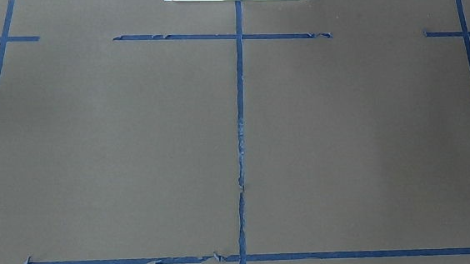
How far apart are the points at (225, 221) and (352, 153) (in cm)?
23.0
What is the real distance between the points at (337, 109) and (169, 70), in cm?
28.7
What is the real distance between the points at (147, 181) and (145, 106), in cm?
13.4
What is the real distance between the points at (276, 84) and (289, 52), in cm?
7.0
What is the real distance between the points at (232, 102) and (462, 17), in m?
0.447
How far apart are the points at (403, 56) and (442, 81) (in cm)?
8.1
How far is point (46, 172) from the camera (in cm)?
87.7
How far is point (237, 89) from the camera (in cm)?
95.2
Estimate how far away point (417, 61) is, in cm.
99.3
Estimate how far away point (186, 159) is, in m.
0.891
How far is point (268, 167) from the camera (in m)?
0.891
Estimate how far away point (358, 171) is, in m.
0.894
